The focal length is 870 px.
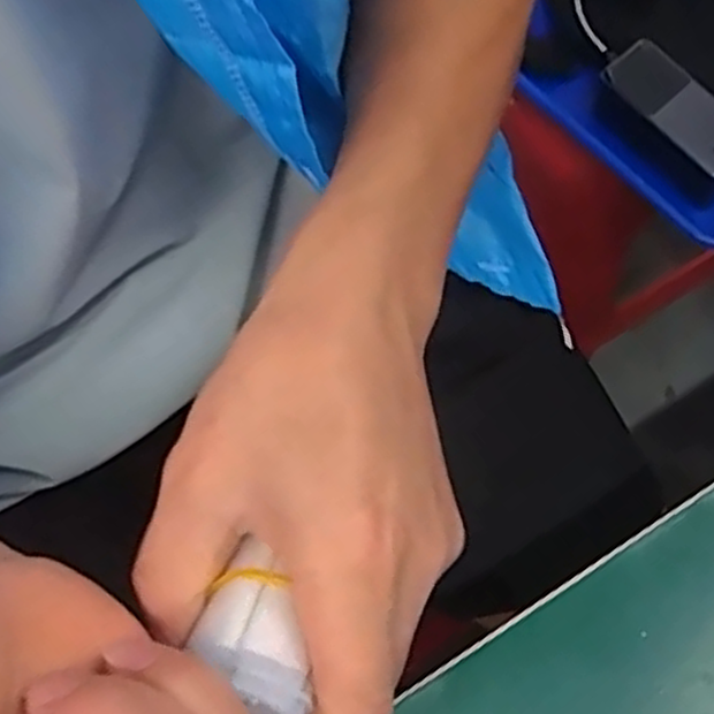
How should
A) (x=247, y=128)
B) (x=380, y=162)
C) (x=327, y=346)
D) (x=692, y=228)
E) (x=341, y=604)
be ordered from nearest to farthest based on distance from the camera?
1. (x=341, y=604)
2. (x=327, y=346)
3. (x=380, y=162)
4. (x=247, y=128)
5. (x=692, y=228)

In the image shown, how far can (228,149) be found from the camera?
16.53 inches

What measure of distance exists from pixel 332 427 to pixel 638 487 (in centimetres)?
31.6

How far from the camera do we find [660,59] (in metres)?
0.674

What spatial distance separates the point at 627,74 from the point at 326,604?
0.577 meters

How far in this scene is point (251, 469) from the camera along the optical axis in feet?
0.785

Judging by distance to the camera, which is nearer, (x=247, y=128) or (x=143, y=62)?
(x=143, y=62)

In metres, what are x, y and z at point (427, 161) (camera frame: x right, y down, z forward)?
(0.026, -0.067, 0.306)

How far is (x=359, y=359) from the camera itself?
254mm

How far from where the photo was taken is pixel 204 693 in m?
0.211

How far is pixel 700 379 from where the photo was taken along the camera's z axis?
1.007 meters

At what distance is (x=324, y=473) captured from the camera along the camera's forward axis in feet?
0.755

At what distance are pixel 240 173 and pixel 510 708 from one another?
272 millimetres

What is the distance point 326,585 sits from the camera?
22.6 cm

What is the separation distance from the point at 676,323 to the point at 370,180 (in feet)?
2.874

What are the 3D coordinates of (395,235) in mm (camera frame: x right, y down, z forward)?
(13, -38, 283)

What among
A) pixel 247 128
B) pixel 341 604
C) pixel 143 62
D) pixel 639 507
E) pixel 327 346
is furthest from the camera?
pixel 639 507

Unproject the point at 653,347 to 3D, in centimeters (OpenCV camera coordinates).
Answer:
(37.1, -1.2, 104.6)

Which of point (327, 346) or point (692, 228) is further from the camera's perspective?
point (692, 228)

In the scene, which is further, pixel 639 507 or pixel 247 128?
pixel 639 507

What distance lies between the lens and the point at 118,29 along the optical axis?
32.1cm

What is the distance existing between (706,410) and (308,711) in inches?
33.76

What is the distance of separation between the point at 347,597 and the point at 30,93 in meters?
0.183
